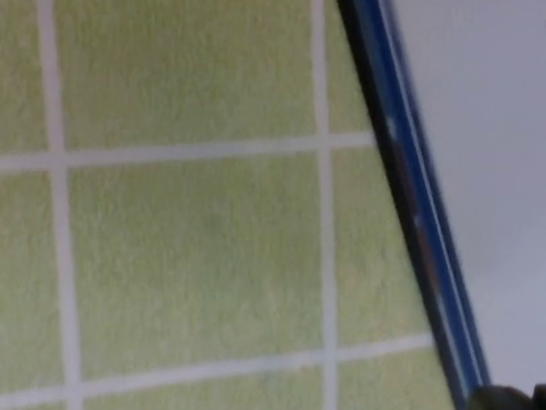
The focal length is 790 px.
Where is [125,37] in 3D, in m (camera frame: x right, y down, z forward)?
(-0.032, -0.036, 0.172)

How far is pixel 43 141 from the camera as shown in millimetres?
167

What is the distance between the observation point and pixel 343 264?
0.19m

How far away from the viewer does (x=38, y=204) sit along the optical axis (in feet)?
0.55

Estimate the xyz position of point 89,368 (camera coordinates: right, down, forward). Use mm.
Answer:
(-41, 37, 173)

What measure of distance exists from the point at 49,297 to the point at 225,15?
0.07 metres

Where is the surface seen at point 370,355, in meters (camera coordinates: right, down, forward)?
(0.024, 0.037, 0.195)

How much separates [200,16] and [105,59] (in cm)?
2.3

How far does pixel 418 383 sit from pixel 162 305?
2.74 inches

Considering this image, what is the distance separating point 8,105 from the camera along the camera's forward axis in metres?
0.17

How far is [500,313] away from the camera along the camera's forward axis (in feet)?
0.66

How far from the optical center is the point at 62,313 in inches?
6.72

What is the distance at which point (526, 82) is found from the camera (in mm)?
200

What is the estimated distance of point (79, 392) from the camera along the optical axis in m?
0.17

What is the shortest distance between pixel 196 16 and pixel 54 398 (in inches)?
3.55

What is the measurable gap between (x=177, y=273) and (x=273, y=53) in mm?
55

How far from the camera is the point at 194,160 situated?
0.18 meters
